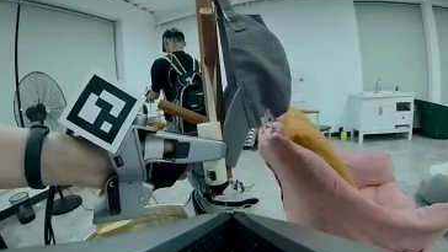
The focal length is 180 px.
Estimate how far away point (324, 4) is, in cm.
278.3
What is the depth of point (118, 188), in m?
0.173
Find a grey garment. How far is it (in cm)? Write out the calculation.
Pixel: (257, 91)
Endpoints: (227, 77), (289, 74)
Apparent span = √((289 − 227)² + (77 − 74)²) = 62 px
Physical span ≈ 9.4 cm
Distance from the camera = focal length × physical span / apparent span = 180 × 9.4 / 62 = 27.3 cm
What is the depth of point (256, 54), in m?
0.255
